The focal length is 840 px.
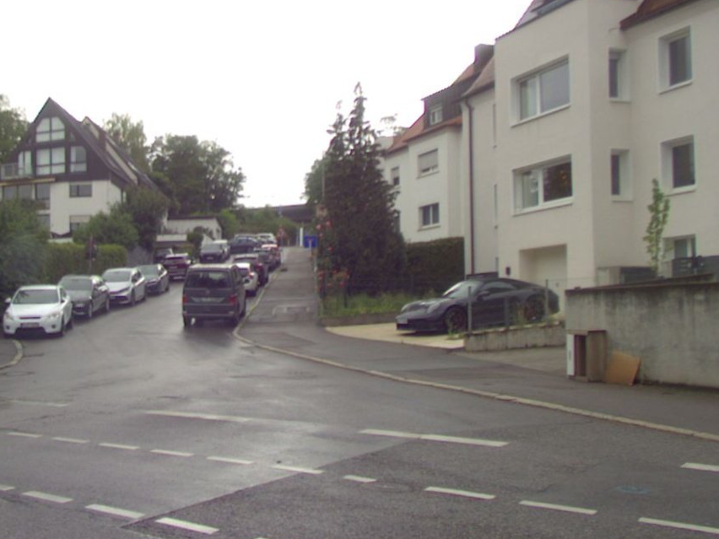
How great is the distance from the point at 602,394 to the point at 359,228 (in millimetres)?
20633

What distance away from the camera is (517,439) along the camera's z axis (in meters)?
8.69

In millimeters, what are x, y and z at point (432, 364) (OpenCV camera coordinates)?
(1332, 1796, 16934)

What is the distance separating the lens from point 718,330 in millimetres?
12999

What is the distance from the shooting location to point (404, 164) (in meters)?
51.3

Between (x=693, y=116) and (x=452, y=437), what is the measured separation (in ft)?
66.1

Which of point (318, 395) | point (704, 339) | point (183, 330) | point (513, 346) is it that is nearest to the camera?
point (318, 395)

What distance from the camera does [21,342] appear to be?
22.7 meters

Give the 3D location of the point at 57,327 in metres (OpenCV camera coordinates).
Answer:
(-8.77, 1.64, 23.52)

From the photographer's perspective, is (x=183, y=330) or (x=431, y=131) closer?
(x=183, y=330)

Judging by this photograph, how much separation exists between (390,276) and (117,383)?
1906cm

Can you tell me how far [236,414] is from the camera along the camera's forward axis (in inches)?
408

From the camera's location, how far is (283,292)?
41256 mm

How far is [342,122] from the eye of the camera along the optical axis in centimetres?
3366

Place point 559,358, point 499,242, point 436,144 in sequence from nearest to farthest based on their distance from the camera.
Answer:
point 559,358 → point 499,242 → point 436,144

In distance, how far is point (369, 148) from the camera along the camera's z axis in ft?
109

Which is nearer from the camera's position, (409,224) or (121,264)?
(121,264)

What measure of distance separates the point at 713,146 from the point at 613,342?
42.4 ft

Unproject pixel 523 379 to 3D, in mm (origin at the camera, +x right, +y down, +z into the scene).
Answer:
(2597, 1758, 14680)

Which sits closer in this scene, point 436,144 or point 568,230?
point 568,230

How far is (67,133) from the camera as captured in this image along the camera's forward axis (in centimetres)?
6605

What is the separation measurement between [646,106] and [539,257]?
18.4ft

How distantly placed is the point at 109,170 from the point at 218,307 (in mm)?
43000
